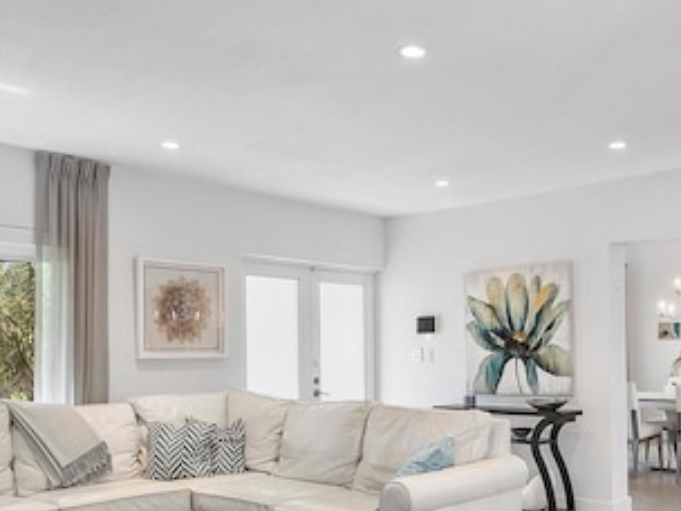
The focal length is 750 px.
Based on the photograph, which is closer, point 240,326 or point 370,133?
point 370,133

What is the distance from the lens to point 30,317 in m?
5.15

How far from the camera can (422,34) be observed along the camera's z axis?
3121 millimetres

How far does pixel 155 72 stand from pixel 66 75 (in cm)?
41

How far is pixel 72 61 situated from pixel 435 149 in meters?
2.13

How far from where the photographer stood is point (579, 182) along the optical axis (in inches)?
221

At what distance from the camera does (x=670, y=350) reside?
32.0 ft

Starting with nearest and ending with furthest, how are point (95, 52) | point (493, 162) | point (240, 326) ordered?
point (95, 52) → point (493, 162) → point (240, 326)

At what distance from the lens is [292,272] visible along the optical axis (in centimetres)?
656

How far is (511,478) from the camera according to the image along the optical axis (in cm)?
371

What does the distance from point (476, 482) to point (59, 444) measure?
7.94ft

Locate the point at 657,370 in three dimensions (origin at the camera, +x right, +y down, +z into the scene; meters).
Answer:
(4.36, 1.58, 9.78)

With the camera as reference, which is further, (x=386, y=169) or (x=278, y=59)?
(x=386, y=169)

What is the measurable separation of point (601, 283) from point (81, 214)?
144 inches

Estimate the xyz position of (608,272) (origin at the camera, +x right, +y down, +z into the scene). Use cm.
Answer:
(202, 13, 547)

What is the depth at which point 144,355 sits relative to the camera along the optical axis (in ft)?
17.7

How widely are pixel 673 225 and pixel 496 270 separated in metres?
1.53

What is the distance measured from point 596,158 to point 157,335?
128 inches

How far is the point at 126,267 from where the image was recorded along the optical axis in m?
5.40

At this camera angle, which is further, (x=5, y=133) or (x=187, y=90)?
(x=5, y=133)

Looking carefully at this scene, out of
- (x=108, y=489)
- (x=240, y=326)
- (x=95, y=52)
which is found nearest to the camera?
(x=95, y=52)

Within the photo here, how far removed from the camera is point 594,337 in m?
5.49

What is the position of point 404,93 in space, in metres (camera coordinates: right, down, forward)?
(0.33, -0.78, 3.81)
